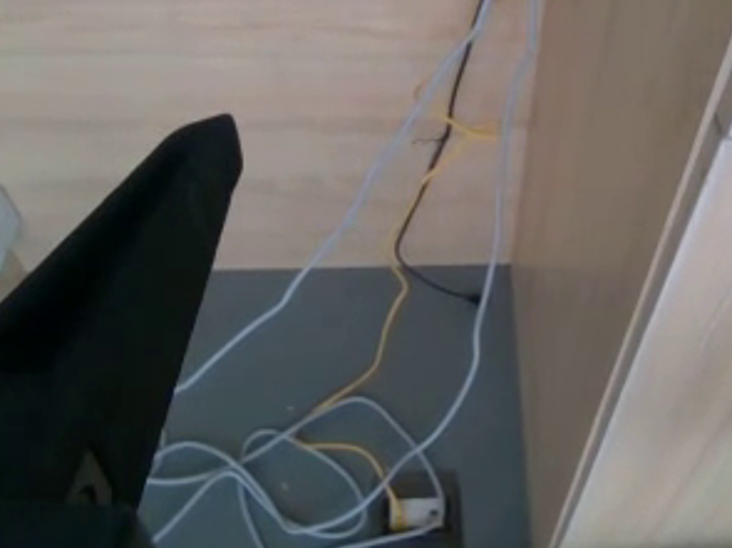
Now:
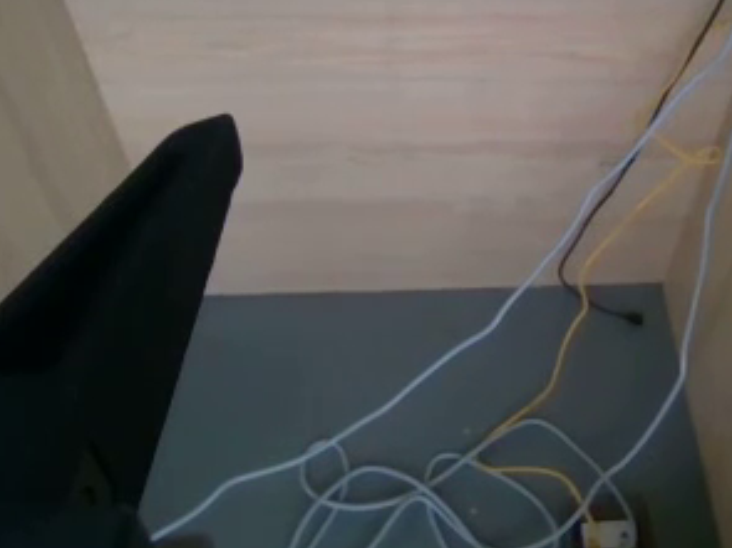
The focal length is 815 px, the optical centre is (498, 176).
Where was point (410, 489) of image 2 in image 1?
[221, 465]
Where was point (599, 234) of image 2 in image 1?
[430, 213]
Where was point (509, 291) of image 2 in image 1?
[353, 270]
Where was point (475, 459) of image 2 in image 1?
[292, 436]
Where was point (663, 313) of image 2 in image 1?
[508, 294]
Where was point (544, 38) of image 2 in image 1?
[321, 11]
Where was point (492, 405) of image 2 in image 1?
[317, 382]
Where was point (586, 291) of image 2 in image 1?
[430, 271]
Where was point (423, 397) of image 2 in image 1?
[249, 373]
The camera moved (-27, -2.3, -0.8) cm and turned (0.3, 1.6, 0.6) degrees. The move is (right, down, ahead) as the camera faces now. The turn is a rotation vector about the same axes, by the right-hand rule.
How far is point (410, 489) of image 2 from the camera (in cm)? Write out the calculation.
In image 1: (221, 465)
Lens distortion: small
Without the rotation = (221, 465) rotated by (-0.3, -1.6, -0.6) degrees = (198, 476)
Disparity in x = 198 - 410 = -212 px
Pixels from centre = 198 - 498 = -300 px
Depth = (focal length · move right - pixels from centre · move ahead) / disparity = (815 · (-27) - (-300) · (-0.8)) / (-212) = (-22005 - 240) / (-212) = -22245 / (-212) = 104.9 cm
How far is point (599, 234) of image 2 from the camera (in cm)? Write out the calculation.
In image 1: (430, 213)
Lens distortion: small
Without the rotation = (430, 213) rotated by (-0.3, -1.6, -0.6) degrees = (407, 218)
Disparity in x = 407 - 599 = -192 px
Pixels from centre = 407 - 498 = -91 px
Depth = (focal length · move right - pixels from centre · move ahead) / disparity = (815 · (-27) - (-91) · (-0.8)) / (-192) = (-22005 - 72.8) / (-192) = -22077.8 / (-192) = 115.0 cm
